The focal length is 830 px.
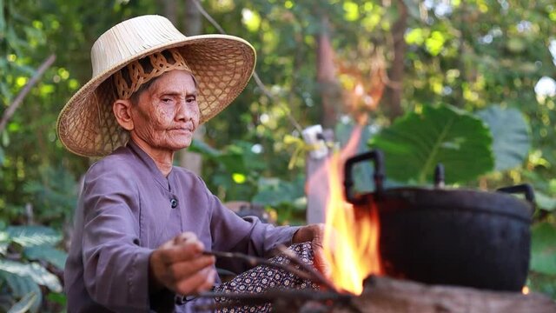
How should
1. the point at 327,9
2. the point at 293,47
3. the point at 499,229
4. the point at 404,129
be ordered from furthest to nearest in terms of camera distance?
the point at 293,47 > the point at 327,9 > the point at 404,129 > the point at 499,229

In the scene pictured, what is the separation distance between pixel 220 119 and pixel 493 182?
3.98 m

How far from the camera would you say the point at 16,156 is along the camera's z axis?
9844mm

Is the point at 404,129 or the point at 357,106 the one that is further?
the point at 357,106

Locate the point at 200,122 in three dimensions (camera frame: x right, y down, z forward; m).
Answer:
(-0.33, -0.14, 3.48)

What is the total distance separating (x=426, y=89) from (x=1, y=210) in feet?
21.6

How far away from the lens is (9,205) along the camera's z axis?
8.65m

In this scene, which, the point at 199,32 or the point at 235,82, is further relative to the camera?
the point at 199,32

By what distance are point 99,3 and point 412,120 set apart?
3413 millimetres

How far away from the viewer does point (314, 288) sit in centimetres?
256

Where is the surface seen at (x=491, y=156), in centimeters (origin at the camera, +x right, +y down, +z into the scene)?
(169, 0, 657)

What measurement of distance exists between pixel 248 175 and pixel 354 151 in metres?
1.13

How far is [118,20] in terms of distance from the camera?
7.50 metres

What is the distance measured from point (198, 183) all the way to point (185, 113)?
31 cm

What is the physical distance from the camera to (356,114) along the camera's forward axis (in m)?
11.8

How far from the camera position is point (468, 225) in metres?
1.94

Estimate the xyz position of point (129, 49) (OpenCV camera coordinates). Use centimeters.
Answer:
(-51, -37, 284)

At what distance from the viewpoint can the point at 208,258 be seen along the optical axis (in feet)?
6.43

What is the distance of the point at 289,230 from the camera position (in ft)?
9.45

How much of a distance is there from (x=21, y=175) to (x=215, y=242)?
7500mm

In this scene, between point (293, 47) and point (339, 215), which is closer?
point (339, 215)

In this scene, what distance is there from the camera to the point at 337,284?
2389 mm

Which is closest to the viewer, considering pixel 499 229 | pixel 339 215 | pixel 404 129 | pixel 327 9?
pixel 499 229
